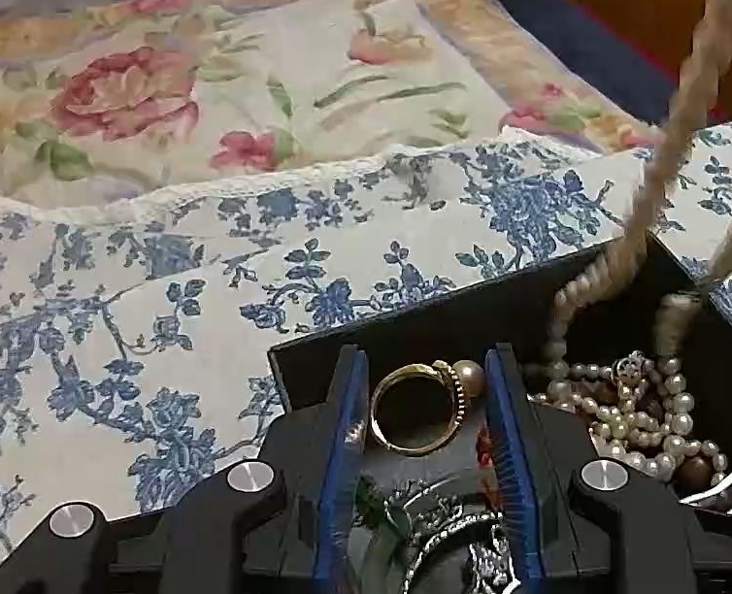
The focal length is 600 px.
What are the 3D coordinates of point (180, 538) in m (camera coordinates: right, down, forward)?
(-0.025, 0.032, 0.072)

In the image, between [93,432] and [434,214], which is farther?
[434,214]

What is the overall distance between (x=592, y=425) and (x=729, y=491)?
5.1 cm

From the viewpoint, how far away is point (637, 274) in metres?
0.18

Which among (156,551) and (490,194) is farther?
(490,194)

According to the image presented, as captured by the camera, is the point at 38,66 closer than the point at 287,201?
No

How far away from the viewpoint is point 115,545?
7.5 cm

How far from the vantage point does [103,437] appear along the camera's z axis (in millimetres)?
201

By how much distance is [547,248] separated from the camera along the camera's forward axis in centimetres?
25.6

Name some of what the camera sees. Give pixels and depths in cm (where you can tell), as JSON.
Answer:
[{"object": "pearl necklace", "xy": [702, 59]}, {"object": "gold ring", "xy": [415, 409]}, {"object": "blue floral quilt", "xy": [42, 331], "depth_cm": 22.8}]

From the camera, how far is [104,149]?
2.508 feet

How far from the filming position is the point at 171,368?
0.22m

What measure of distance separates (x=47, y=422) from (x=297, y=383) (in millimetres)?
115

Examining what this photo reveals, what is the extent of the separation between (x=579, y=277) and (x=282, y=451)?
0.399 ft

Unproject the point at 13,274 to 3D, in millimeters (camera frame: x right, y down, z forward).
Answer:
(-353, -11, 521)

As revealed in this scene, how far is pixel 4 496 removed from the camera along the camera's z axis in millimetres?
183

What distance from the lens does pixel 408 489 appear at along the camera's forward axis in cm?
18.5
